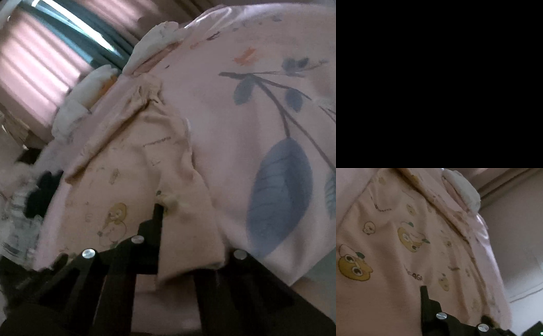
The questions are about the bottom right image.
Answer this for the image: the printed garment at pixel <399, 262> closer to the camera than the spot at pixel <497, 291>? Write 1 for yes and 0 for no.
1
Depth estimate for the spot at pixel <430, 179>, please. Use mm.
478 mm or so.
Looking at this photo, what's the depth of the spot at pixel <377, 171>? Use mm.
163 mm, roughly.
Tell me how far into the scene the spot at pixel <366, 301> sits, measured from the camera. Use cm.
6.3 cm from the camera.
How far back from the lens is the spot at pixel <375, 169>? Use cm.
Somewhere near 16.8 cm.
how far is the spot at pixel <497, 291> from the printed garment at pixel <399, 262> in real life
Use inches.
About 19.6 in apart.
